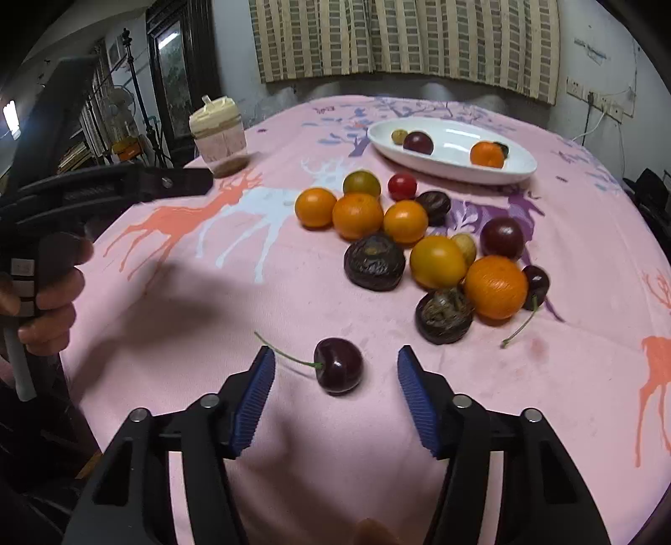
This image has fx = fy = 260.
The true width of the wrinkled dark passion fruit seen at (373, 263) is 4.2 cm.
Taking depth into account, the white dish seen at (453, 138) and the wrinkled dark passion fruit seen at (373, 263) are 35.8 cm apart.
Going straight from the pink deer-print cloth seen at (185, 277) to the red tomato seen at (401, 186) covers 22.7 cm.
